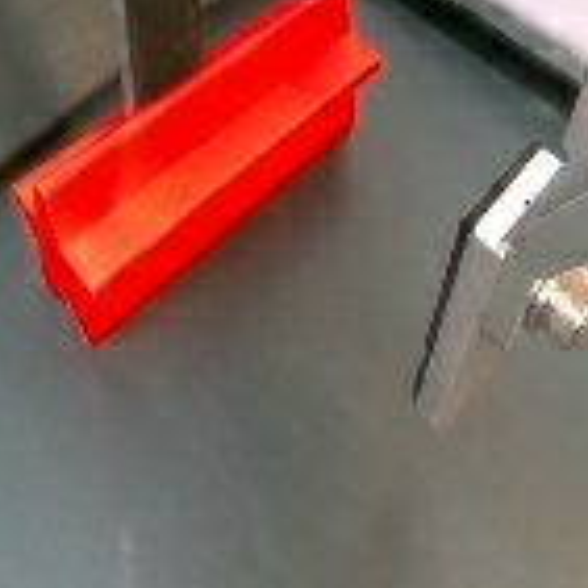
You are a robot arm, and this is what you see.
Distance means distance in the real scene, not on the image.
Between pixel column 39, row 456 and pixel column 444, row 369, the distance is 90 mm.
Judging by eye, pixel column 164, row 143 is 163 mm from the camera.
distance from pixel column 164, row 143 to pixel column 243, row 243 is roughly 32 mm
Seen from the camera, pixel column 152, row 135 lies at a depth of 160 mm.
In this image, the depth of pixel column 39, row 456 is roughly 144 mm.
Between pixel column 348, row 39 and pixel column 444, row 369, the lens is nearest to pixel column 444, row 369.
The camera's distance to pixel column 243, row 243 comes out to 183 mm.
